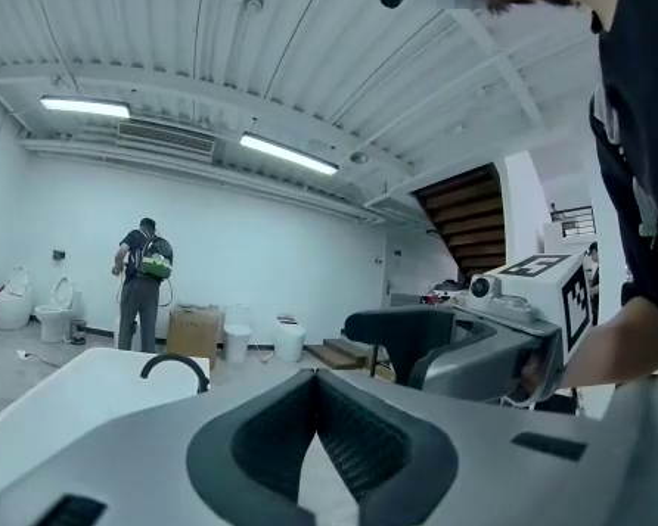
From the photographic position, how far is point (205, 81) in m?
1.714

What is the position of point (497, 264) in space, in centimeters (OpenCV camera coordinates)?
(282.4, 3.7, 328.3)

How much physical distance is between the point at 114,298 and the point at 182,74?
3.269 meters

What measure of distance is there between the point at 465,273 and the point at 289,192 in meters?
3.608

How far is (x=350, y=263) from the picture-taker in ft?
14.794

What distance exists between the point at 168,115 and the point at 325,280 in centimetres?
368.6

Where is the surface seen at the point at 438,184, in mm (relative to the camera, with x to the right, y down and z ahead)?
(1656, -1155, 3072)

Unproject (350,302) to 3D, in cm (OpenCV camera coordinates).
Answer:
(43.6, 80.6, 445.4)

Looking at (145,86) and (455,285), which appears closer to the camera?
(145,86)

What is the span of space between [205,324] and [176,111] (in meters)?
2.795

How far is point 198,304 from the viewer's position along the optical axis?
10.310ft

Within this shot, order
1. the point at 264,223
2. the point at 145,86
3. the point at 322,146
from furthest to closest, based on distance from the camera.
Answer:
1. the point at 264,223
2. the point at 322,146
3. the point at 145,86

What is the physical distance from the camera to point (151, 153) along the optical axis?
245.8 cm

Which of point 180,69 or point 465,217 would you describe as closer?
point 180,69

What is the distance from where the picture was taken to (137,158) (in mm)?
2427

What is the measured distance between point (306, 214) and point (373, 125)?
2.091 meters

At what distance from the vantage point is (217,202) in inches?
132.11

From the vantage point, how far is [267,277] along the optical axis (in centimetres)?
369.4

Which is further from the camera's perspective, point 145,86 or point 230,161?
point 230,161

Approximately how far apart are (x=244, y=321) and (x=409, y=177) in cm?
325.2

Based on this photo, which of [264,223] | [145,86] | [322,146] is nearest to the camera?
[145,86]

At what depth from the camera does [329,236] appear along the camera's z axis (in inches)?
169.57

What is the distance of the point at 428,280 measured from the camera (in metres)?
4.668
